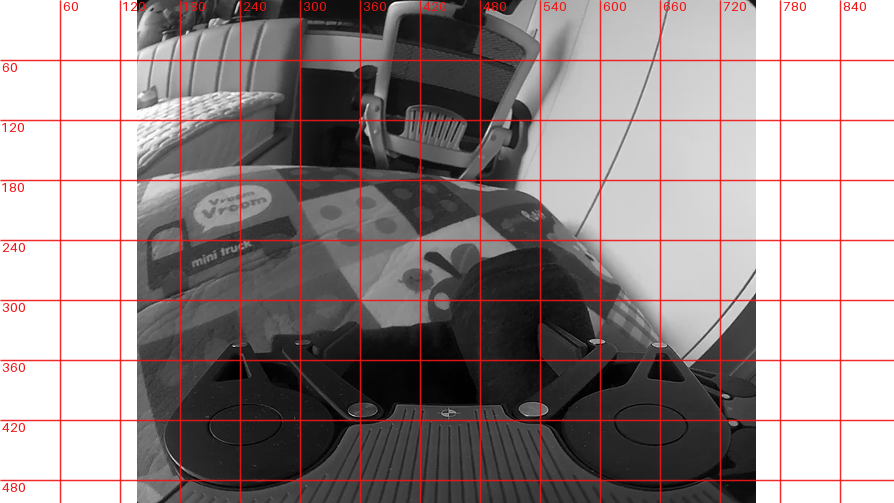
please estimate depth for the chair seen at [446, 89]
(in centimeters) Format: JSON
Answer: {"result_cm": 82}
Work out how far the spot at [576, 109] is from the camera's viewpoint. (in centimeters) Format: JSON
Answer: {"result_cm": 64}
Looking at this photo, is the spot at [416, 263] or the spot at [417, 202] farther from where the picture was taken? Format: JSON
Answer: {"result": "spot at [417, 202]"}
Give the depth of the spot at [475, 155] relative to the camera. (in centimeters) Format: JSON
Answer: {"result_cm": 89}
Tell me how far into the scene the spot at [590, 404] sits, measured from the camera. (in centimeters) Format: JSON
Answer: {"result_cm": 6}
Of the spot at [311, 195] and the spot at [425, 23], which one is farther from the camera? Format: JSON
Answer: {"result": "spot at [425, 23]"}
